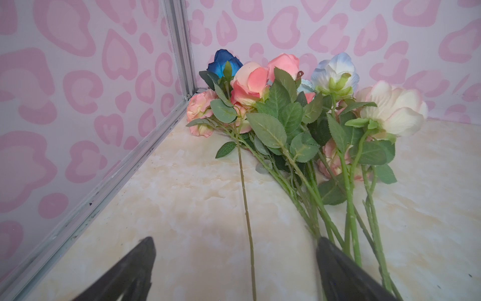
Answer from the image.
Tool frame: the pink rose at (286, 62)'s up/down offset from the tool axis (metres)? Format: JSON Count up as positive.
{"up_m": 0.085}
L/R offset to the pink rose at (286, 62) from the tips (metres)? Format: JSON Use signs: + is right.
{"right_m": 0.085}
How much more must the gripper move forward for its fingers to be level with the pink rose at (286, 62) (metres)? Format: JSON
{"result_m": 0.229}
